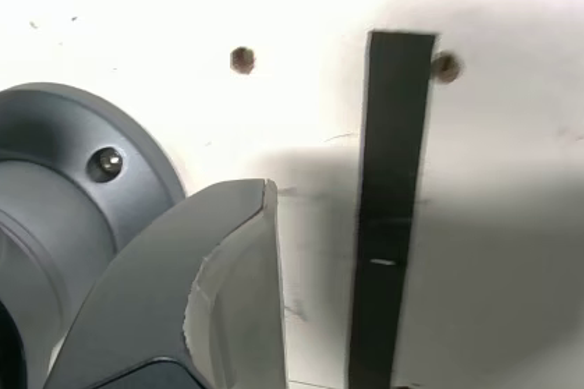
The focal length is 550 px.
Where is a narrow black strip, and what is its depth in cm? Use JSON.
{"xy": [400, 57], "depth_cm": 16.6}
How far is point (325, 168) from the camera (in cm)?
19.0
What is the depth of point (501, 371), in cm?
21.3
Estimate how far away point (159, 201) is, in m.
0.199
